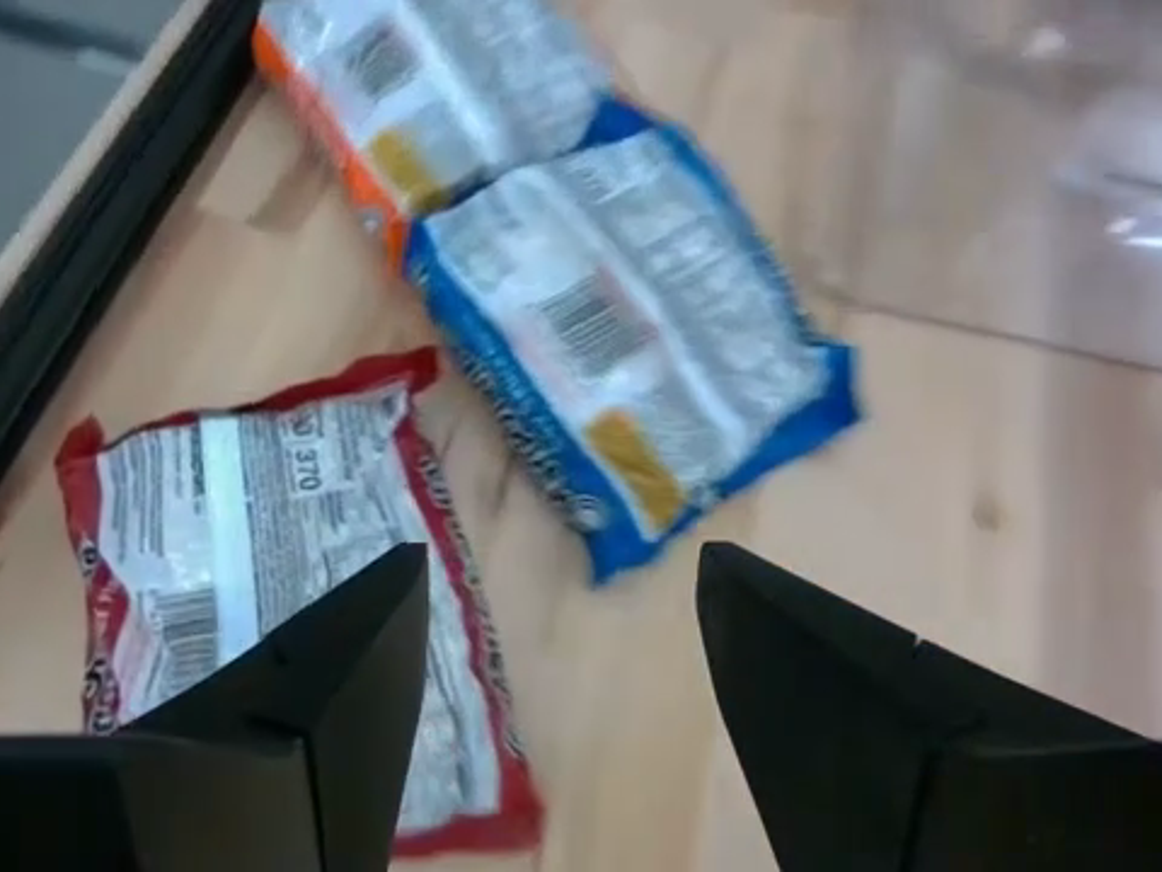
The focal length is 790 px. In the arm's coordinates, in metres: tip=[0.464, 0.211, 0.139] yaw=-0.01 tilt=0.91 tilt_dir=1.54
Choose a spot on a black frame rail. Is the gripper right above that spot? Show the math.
Black frame rail: at (1, 364)
Where the gripper would land: (520, 755)
Offset right in the picture: about -0.179 m
Offset up in the picture: about 0.126 m
Picture right, in the arm's axes = (cos(yaw), sin(yaw)) = (cos(-0.01), sin(-0.01)) = (1.000, -0.010)
Picture up, in the arm's axes = (-sin(yaw), cos(yaw)) = (0.010, 1.000)
Move = offset right * picture right + offset up * picture up = -0.179 * (1.000, -0.010) + 0.126 * (0.010, 1.000) = (-0.178, 0.128) m
Target = tip + move = (0.464, 0.211) + (-0.178, 0.128) = (0.286, 0.339) m
Distance to move = sqrt((-0.178)^2 + 0.128^2) = 0.219 m
Lined up (within 0.02 m)? 0.219 >= 0.02, so no
